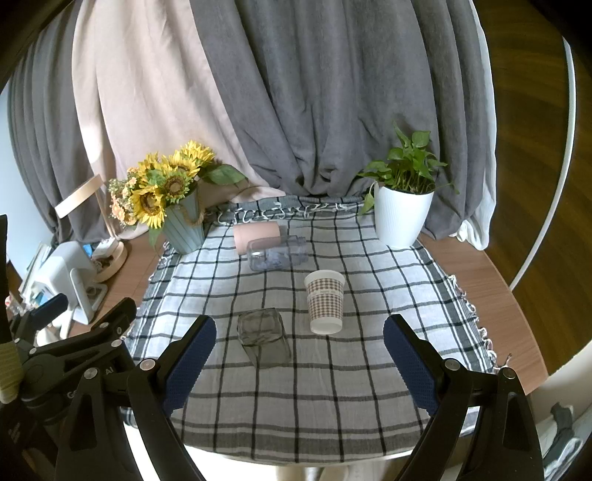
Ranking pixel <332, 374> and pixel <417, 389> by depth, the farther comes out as pixel <332, 374>.
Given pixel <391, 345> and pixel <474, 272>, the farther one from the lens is pixel <474, 272>.
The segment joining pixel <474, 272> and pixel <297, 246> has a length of 42.7 cm.
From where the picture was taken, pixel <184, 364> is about 7.6 cm away.
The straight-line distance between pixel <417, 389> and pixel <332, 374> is 26.9 cm.
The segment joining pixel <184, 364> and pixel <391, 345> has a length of 9.4 cm.
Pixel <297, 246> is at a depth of 45.4 cm.
